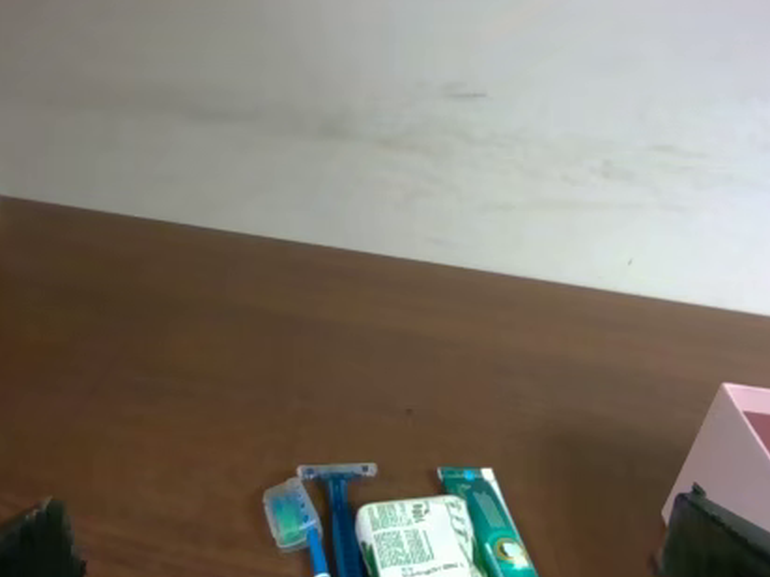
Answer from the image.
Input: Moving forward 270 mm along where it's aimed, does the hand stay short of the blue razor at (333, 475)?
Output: no
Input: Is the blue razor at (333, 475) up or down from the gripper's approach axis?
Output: down
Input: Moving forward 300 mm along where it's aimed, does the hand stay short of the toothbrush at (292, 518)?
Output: no
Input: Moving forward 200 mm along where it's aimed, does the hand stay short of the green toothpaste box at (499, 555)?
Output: no
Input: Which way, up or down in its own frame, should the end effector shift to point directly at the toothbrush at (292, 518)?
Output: down
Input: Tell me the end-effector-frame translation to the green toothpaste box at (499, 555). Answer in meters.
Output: 0.062 right, 0.162 down, 0.143 forward
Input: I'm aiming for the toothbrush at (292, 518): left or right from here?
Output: left
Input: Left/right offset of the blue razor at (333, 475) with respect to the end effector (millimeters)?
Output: 22 left
